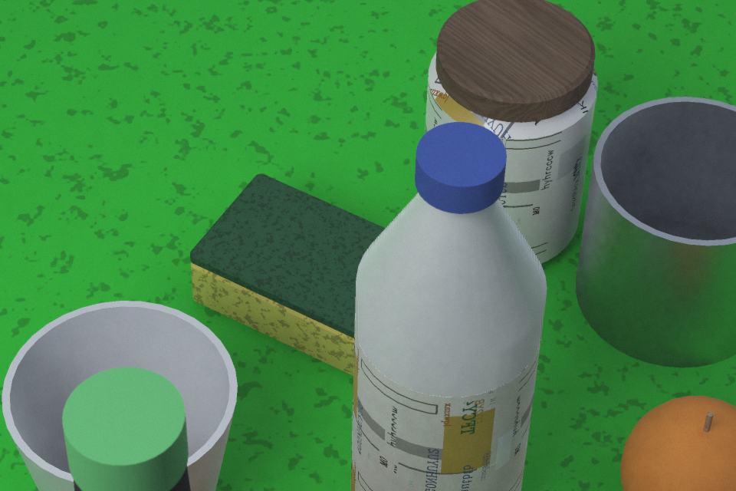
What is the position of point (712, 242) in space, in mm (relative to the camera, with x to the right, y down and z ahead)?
(141, -1, 842)

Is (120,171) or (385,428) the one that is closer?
(385,428)

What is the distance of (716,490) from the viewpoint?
80.0 centimetres

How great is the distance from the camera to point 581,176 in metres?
0.911

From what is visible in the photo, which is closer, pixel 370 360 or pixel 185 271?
pixel 370 360

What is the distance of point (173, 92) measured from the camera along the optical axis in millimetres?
1008

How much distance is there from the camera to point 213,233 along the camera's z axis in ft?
2.964

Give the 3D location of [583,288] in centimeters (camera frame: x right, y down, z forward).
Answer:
(9.6, 1.9, 91.0)

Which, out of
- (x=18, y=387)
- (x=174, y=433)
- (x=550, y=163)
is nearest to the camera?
(x=174, y=433)

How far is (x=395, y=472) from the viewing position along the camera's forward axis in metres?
0.766

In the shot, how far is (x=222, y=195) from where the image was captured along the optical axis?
3.160 ft

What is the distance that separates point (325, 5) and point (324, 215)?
17.8 centimetres

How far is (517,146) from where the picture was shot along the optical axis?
2.849 feet

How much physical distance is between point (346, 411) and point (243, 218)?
0.326 ft

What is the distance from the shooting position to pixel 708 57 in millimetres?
1032

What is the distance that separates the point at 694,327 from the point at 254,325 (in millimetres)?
192

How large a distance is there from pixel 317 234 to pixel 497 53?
0.114 meters
